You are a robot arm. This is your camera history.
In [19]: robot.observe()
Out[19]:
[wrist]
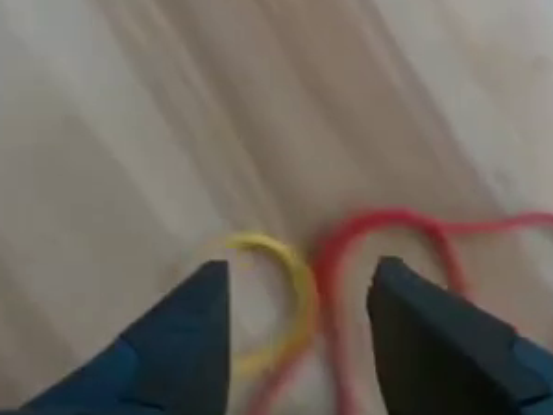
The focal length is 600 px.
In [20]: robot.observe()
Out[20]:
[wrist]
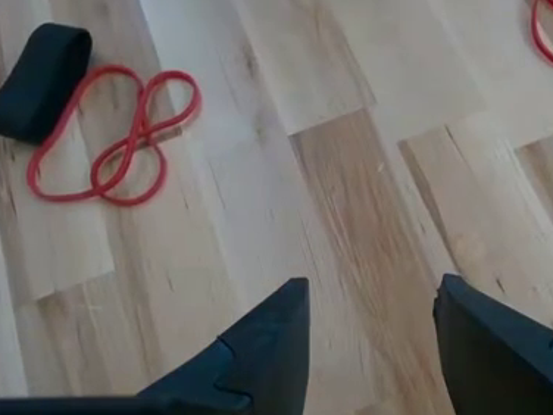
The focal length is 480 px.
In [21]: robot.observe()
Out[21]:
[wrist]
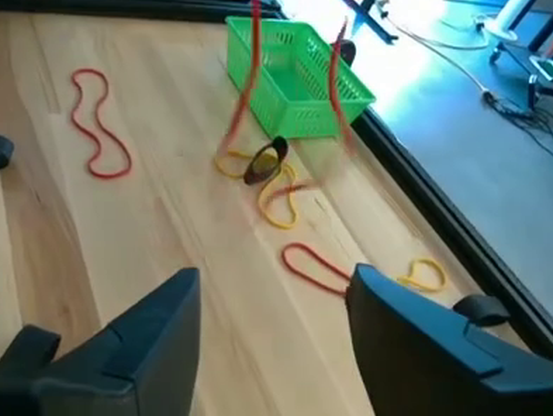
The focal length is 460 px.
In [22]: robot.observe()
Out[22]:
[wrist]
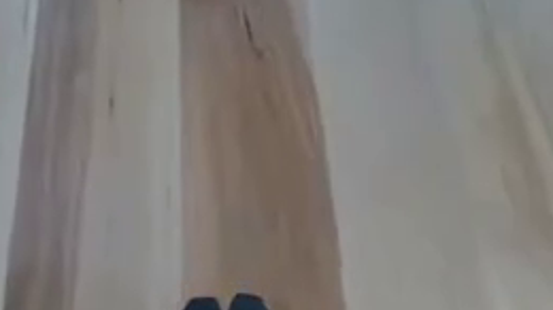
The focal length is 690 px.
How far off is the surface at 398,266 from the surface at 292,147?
I get 4.5 centimetres.
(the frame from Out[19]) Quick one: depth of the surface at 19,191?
Close to 13.9 centimetres.
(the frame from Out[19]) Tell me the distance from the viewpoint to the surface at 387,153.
It's about 15.8 centimetres away.
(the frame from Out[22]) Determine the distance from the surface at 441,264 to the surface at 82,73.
Roughly 11.6 centimetres in a straight line.
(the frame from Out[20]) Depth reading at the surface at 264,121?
Roughly 22.1 centimetres from the viewpoint.
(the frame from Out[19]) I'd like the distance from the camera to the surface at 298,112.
About 15.2 centimetres.
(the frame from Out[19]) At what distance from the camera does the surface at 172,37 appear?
About 14.3 centimetres from the camera.
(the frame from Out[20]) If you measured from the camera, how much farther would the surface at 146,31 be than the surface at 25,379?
It's 4.6 centimetres farther away.
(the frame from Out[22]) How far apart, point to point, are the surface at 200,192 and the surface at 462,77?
The distance is about 10.5 centimetres.
